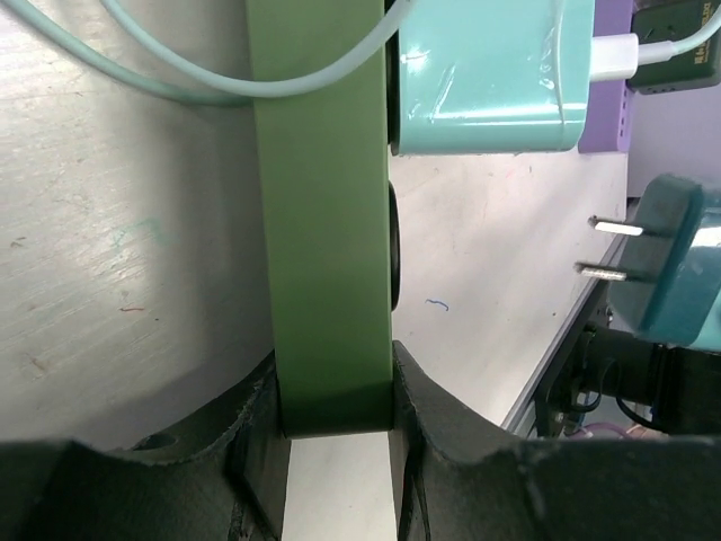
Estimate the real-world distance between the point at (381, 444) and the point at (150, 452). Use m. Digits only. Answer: 0.15
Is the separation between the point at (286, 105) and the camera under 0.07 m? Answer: no
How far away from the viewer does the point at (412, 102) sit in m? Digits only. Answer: 0.10
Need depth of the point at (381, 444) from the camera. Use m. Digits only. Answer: 0.20
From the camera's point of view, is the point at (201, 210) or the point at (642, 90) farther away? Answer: point at (642, 90)
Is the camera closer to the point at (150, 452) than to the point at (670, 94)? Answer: yes
